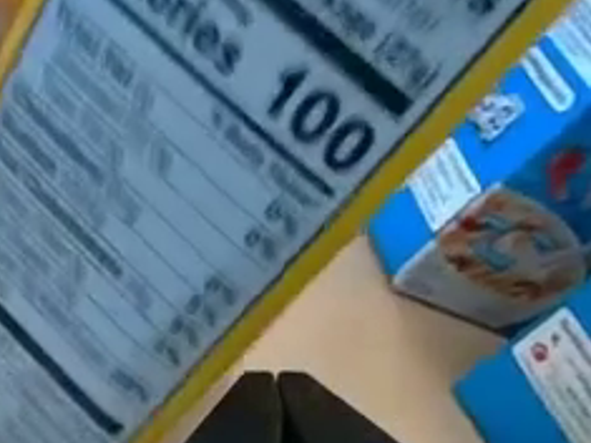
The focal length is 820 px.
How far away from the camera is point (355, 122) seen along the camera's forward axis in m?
0.082

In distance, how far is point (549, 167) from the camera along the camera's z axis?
0.219 metres

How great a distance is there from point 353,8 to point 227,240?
27 millimetres

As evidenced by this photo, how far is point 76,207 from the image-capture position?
0.094 metres

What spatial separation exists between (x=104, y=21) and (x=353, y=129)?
0.029 m

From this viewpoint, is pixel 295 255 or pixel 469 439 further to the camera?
pixel 469 439

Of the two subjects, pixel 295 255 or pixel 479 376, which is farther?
pixel 479 376

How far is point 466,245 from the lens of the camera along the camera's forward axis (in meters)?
0.233

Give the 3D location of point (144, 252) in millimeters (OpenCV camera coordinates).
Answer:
(-18, 4, 93)

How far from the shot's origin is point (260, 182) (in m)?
0.086

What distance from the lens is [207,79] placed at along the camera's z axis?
8.5 cm

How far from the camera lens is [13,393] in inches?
4.15

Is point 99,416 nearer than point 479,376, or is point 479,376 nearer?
point 99,416

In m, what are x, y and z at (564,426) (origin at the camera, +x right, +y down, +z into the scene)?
(0.064, 0.049, 0.199)

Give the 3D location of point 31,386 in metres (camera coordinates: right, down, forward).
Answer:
(-0.035, 0.022, 0.104)

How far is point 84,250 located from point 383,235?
0.543 feet

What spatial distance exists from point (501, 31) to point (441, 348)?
17.0 cm

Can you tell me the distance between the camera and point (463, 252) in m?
0.234

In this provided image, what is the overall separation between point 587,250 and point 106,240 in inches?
7.07

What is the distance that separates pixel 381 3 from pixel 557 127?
147 mm

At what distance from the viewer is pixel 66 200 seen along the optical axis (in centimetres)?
9.4
